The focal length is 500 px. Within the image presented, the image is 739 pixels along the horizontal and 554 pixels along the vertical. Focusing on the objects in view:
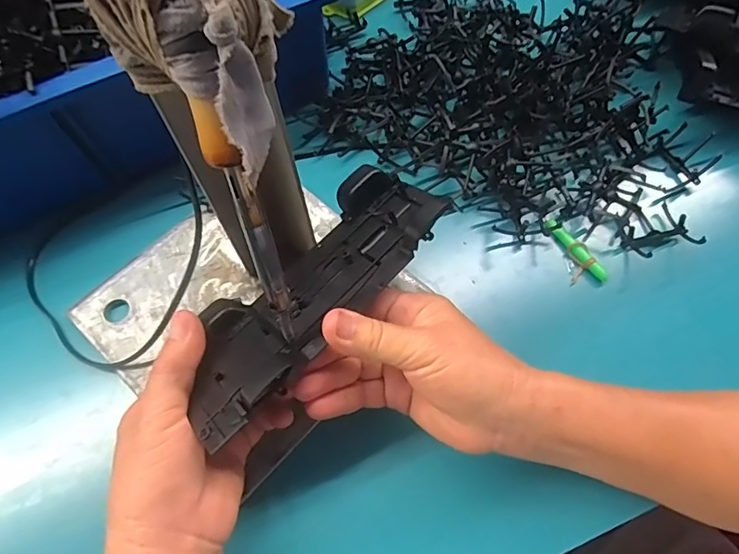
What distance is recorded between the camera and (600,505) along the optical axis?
306 millimetres

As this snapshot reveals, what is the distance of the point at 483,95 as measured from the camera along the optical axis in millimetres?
425

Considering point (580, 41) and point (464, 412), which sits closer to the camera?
point (464, 412)

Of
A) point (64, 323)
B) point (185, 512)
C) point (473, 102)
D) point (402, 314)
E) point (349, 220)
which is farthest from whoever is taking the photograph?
point (473, 102)

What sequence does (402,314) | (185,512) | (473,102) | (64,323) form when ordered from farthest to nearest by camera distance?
(473,102)
(64,323)
(402,314)
(185,512)

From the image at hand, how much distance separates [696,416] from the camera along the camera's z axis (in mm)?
272

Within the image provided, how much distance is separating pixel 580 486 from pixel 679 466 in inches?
2.59

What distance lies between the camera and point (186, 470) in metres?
0.265

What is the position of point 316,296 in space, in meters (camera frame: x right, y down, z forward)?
(-0.032, 0.012, 0.305)

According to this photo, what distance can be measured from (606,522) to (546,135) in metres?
0.301

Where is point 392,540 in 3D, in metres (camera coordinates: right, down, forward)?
(0.015, 0.172, 0.328)

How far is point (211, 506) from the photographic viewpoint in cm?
27.2

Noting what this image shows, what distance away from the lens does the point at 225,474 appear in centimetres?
29.4

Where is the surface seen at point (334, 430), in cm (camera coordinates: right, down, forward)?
(-2.4, 10.4, 34.4)

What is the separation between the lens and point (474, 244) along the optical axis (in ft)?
1.341

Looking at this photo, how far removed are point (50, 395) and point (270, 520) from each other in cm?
18.3

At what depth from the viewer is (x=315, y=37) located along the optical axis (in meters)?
0.418

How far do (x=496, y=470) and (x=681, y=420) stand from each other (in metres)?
0.117

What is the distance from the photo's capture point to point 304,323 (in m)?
0.296

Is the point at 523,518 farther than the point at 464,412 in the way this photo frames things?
Yes

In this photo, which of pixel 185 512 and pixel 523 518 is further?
pixel 523 518

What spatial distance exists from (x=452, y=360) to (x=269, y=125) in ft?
0.482

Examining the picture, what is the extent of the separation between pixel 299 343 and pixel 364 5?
388 millimetres
